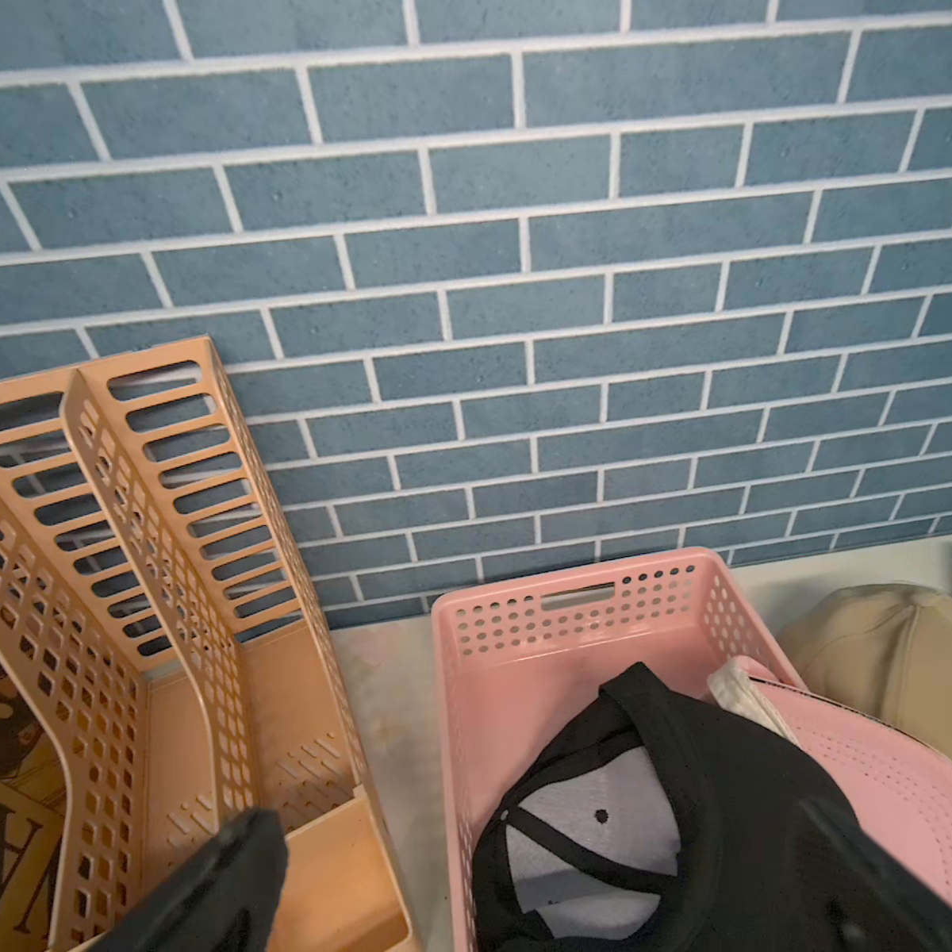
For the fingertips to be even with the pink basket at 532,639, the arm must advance 32.1 centimeters.
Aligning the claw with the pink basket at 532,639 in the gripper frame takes 0.1 centimeters to the left and 23.0 centimeters down.
